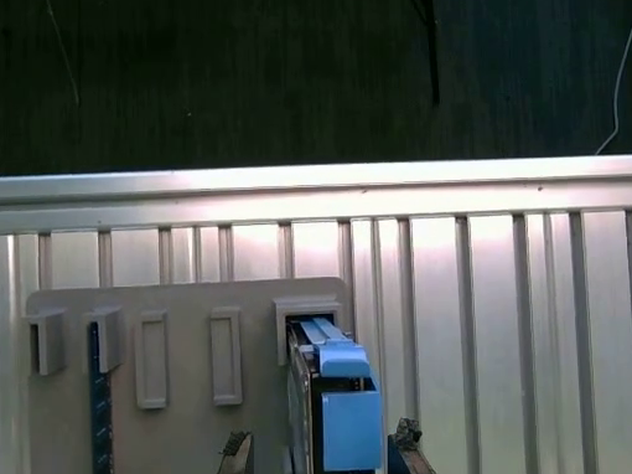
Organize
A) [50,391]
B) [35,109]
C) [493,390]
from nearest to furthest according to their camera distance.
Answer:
1. [50,391]
2. [493,390]
3. [35,109]

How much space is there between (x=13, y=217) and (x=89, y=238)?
0.052 m

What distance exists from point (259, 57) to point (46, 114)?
0.505 meters

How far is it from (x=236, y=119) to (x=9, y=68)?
1.756ft

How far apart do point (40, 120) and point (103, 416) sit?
3.308 ft

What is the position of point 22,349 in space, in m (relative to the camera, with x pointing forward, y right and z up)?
(0.281, -0.175, -0.067)

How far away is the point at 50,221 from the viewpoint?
312 mm

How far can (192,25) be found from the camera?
112.8 cm

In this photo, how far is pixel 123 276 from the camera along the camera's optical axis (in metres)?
0.314

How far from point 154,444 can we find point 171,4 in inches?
42.82

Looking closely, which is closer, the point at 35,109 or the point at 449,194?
the point at 449,194

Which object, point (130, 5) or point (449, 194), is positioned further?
point (130, 5)

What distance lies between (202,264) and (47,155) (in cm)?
94.7

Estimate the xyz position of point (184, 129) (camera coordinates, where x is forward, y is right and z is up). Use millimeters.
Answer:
(1105, -301, 244)

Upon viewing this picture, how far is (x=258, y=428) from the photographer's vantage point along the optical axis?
1.017 feet

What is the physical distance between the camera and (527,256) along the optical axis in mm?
341

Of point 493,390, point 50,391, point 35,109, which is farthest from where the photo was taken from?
point 35,109

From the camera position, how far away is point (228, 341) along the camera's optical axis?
0.305 meters

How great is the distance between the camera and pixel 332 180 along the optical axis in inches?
13.00

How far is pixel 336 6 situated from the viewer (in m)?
1.158

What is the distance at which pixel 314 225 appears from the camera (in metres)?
0.328

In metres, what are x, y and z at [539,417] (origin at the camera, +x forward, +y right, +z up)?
(0.334, 0.150, -0.121)
